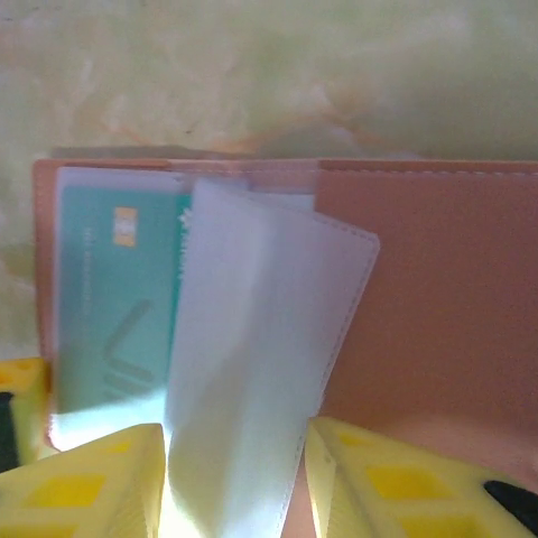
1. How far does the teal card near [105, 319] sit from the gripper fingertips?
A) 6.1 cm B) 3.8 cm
A)
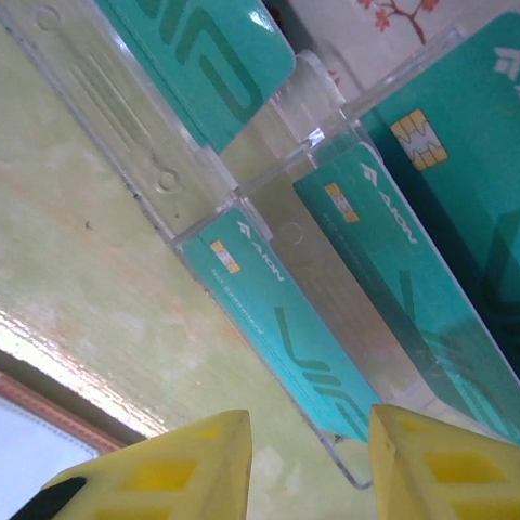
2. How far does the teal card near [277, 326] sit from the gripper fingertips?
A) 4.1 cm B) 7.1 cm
A)
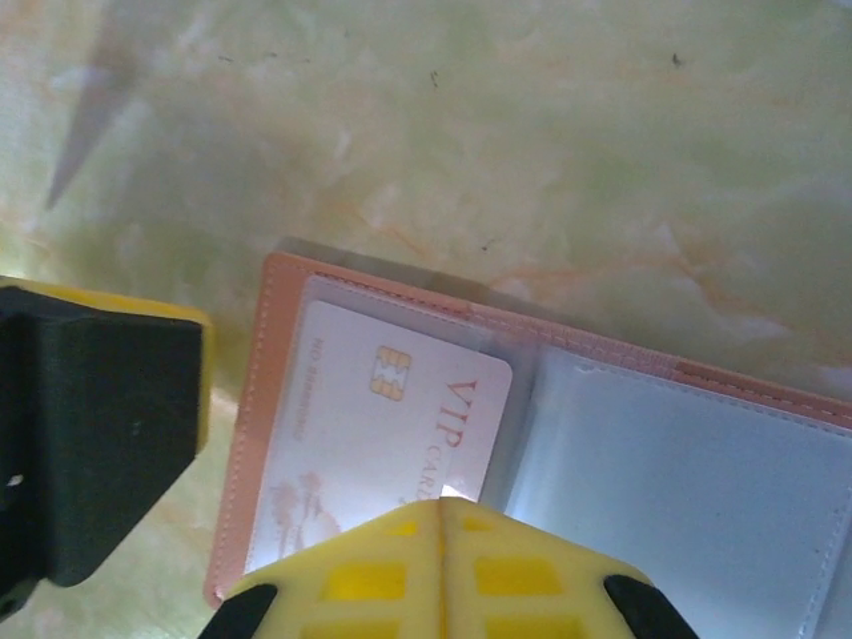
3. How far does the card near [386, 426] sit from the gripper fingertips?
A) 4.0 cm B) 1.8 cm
A)
